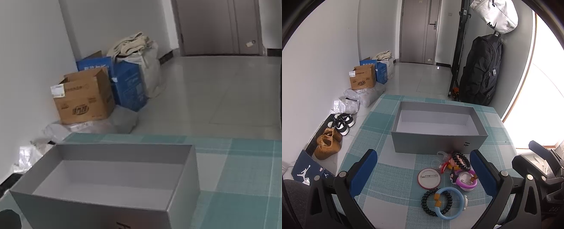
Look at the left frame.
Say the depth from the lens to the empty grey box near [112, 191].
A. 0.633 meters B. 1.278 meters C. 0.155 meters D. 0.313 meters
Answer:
D
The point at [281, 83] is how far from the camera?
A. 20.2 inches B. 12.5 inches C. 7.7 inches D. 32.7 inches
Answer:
A
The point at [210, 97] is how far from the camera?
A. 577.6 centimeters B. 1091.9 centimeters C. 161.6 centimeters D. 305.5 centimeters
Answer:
C
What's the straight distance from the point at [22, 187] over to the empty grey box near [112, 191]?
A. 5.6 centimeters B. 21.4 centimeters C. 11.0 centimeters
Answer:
C
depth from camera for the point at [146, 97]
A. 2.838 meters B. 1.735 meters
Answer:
B
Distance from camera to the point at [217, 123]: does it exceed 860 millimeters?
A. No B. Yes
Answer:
B
